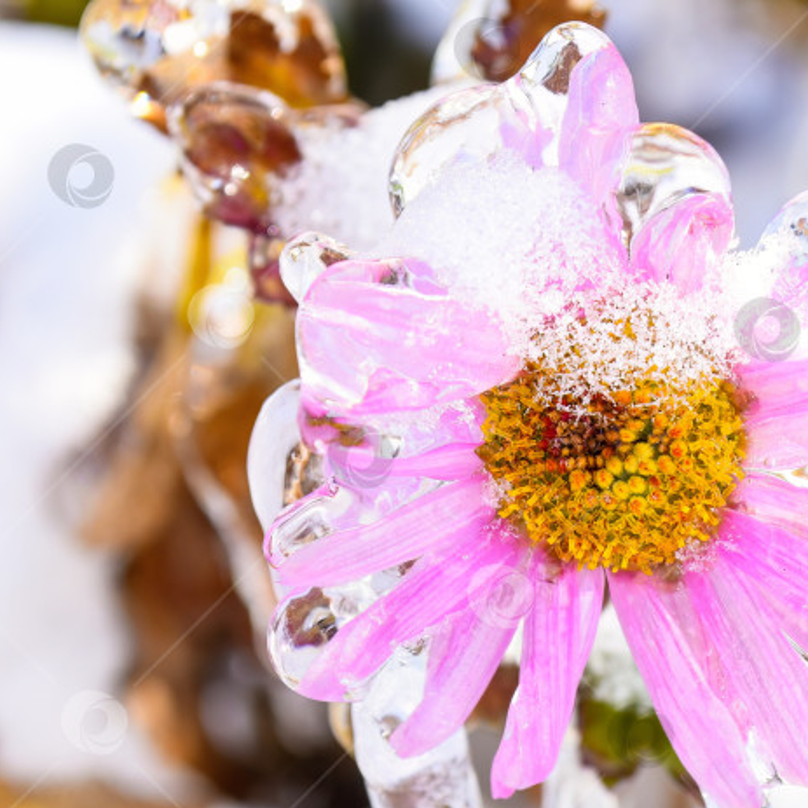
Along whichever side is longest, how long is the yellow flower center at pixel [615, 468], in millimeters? 18 millimeters.
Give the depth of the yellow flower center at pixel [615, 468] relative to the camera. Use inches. Depth: 5.1 inches.
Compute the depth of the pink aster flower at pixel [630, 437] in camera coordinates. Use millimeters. The camera is 130 millimeters from the pink aster flower at pixel [630, 437].
